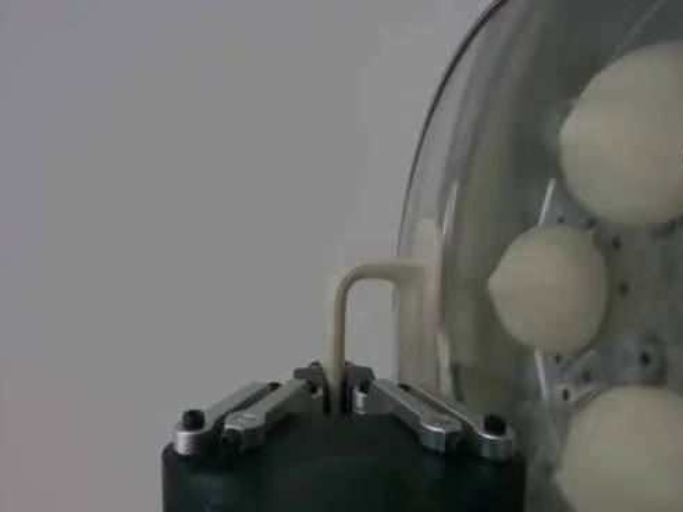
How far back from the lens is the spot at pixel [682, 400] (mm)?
201
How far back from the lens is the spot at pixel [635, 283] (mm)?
244
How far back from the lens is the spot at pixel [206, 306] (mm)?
515
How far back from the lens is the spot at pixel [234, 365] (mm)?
515
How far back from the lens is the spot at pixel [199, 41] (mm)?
515
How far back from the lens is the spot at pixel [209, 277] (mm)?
515
